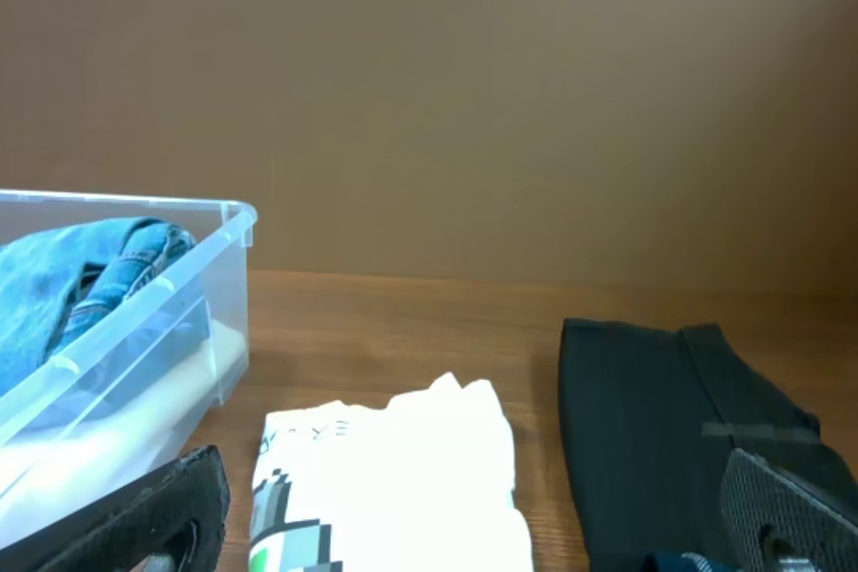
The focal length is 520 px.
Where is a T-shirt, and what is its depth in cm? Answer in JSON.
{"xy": [405, 469], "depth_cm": 30.6}
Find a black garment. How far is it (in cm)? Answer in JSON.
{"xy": [668, 413], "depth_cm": 35.4}
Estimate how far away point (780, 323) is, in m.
0.59
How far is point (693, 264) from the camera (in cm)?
64.3
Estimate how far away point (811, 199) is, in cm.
61.1
